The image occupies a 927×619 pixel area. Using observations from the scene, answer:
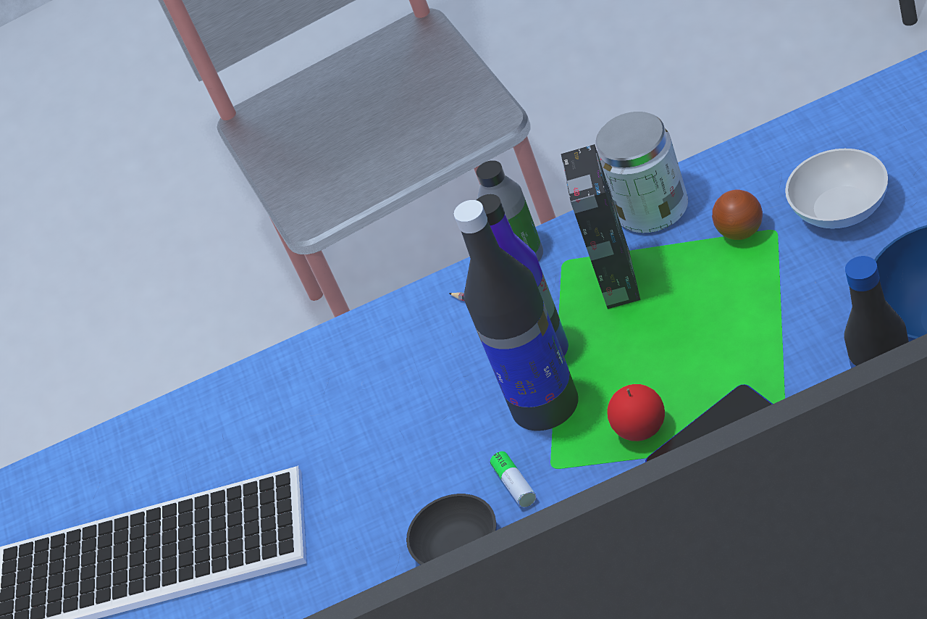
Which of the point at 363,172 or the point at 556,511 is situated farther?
the point at 363,172

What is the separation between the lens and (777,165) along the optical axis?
2.425 metres

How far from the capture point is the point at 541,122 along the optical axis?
4.041 meters

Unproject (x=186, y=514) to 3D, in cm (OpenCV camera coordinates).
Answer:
(-30.5, 22.6, 229.0)

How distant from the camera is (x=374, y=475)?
7.463 ft

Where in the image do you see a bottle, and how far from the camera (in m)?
[514,327], 2.135 m

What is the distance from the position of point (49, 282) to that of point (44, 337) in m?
0.154

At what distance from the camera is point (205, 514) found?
7.490 feet

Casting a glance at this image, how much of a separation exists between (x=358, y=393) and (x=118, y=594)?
0.352m

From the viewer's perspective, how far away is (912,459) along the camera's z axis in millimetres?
1606

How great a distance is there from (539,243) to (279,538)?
47.2 centimetres

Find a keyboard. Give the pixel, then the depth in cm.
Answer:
(157, 551), 226.5 cm

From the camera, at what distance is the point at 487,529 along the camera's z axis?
7.102ft

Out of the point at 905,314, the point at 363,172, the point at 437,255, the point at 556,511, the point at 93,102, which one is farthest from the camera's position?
the point at 93,102

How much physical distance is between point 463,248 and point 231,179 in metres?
0.593

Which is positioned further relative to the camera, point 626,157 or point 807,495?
point 626,157

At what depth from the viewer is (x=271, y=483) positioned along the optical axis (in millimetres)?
2286

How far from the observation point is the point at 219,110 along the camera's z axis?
3547mm

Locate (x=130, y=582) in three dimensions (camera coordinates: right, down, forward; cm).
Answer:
(-35.9, 29.4, 224.6)
